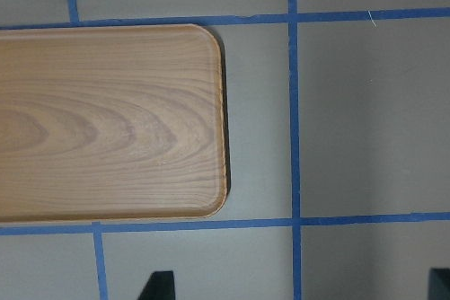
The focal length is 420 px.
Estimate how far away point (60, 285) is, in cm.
51.5
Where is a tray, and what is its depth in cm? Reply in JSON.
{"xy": [101, 122], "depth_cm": 47.8}
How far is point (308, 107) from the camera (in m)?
0.479
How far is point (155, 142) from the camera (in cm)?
48.2
